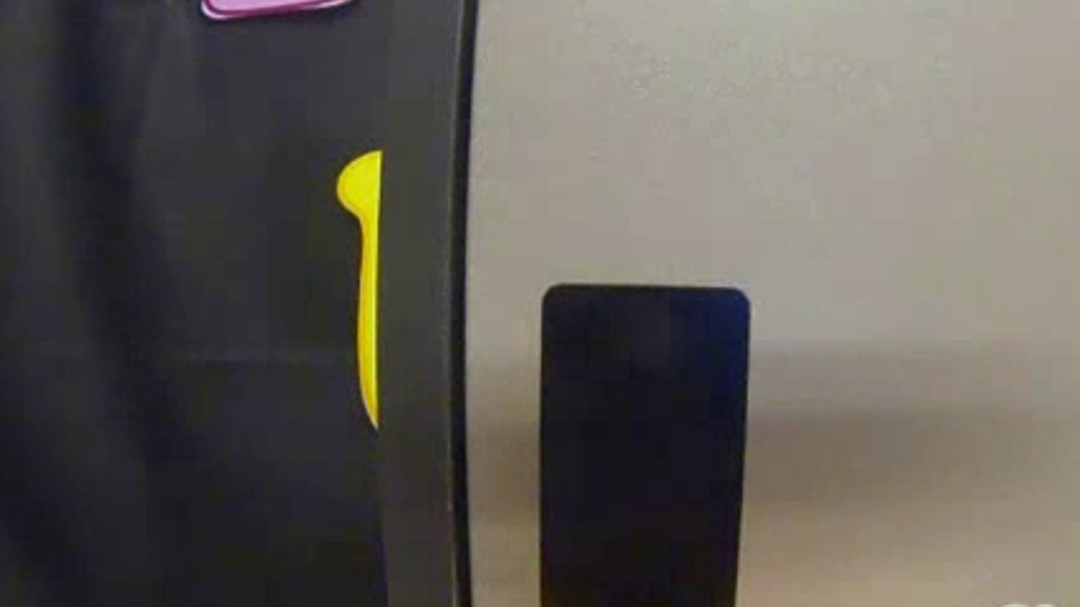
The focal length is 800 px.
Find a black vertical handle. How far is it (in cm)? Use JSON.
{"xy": [645, 348], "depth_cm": 11.3}
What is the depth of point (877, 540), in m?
0.146
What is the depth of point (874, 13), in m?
0.141
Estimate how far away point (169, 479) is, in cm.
64.7
